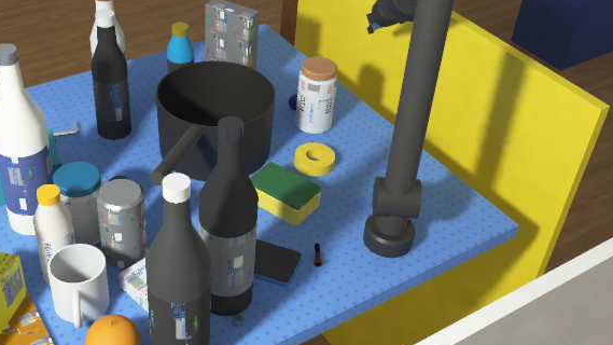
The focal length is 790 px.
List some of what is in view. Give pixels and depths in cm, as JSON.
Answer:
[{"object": "jar", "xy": [81, 198], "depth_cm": 110.3}, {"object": "sponge", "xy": [286, 193], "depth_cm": 123.9}, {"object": "bottle", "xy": [110, 81], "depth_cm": 129.9}]

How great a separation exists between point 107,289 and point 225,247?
191mm

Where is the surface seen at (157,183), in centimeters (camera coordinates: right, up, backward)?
(-20.9, -1.6, -109.8)

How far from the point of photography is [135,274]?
1094mm

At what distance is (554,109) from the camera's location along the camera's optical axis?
1.281 m

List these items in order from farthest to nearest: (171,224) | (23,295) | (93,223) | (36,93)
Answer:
(36,93)
(93,223)
(23,295)
(171,224)

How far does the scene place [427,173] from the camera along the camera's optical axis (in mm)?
1377

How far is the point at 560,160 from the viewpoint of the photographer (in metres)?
1.303

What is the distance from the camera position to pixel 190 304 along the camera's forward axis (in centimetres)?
91.0

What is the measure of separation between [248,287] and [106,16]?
19.74 inches

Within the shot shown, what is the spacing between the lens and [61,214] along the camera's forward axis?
1.038 m

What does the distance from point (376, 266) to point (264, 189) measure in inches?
8.39

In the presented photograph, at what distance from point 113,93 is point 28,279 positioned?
362 mm

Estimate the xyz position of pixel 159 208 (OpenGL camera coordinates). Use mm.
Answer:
(-234, -58, -1247)

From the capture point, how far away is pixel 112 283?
1116mm

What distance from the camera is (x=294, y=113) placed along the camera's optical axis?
1.483 meters

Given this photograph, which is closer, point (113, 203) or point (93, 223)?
point (113, 203)

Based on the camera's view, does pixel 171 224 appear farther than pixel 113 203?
No
